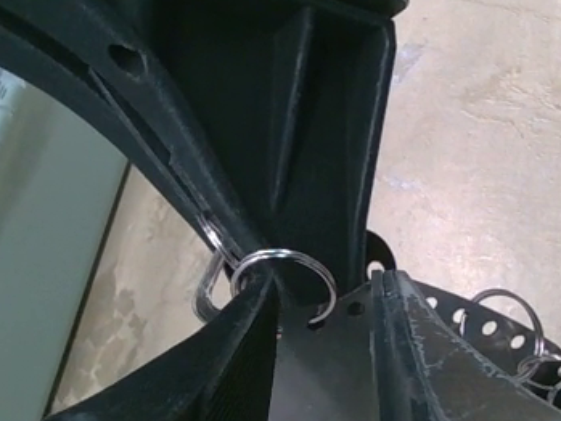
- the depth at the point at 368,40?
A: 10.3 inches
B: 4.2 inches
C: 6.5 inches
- C
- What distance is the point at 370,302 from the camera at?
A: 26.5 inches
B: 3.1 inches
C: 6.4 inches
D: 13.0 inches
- C
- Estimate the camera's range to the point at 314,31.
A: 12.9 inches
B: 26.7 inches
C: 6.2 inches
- C
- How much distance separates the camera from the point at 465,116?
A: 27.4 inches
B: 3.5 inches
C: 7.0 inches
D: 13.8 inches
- D
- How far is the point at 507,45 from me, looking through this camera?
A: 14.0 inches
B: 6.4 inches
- A
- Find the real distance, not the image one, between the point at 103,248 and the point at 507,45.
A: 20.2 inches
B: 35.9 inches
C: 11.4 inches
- C
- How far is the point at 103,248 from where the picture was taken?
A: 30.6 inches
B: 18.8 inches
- B
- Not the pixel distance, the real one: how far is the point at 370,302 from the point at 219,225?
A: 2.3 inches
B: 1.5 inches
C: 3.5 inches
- B
